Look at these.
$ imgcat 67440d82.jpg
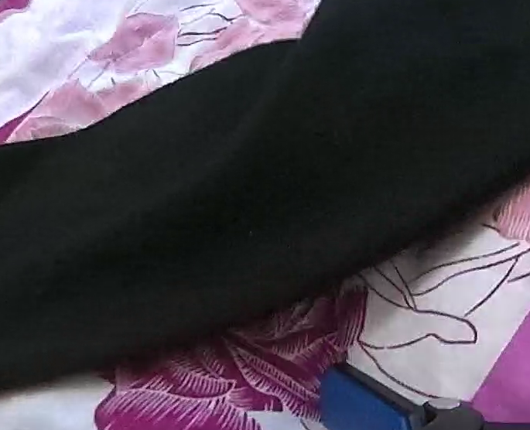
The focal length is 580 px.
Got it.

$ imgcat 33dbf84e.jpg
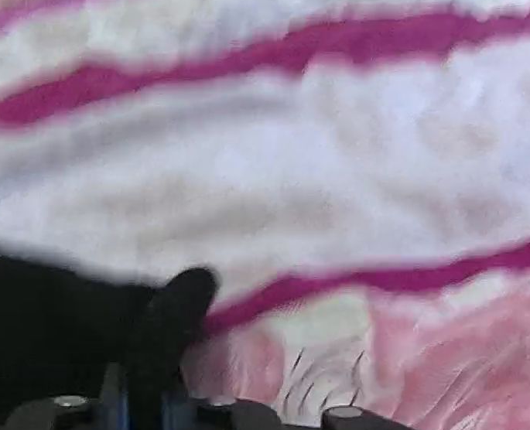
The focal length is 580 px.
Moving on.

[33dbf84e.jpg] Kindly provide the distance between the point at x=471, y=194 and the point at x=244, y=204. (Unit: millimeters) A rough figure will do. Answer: Around 99mm, point to point.
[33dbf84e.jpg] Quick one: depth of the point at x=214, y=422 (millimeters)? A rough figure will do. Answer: 97mm or so.
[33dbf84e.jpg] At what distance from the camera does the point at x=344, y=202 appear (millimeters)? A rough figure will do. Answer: Looks like 236mm.
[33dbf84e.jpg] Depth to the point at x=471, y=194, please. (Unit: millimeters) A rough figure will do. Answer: Close to 241mm.
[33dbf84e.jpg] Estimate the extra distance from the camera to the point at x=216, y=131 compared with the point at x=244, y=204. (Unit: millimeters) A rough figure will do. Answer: Depth difference is 65mm.
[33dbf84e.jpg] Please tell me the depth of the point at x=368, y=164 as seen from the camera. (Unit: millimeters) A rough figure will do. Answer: That's 263mm.
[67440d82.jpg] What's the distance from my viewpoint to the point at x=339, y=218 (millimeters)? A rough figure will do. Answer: Somewhere near 148mm.
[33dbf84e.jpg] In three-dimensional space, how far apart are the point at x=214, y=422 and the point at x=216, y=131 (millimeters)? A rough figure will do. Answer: About 225mm, straight-line.
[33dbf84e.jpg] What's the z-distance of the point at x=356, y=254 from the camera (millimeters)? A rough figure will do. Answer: It's 213mm away.
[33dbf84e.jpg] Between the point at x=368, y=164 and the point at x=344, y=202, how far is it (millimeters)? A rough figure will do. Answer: About 36mm.
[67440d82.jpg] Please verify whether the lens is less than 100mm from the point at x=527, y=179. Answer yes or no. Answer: no
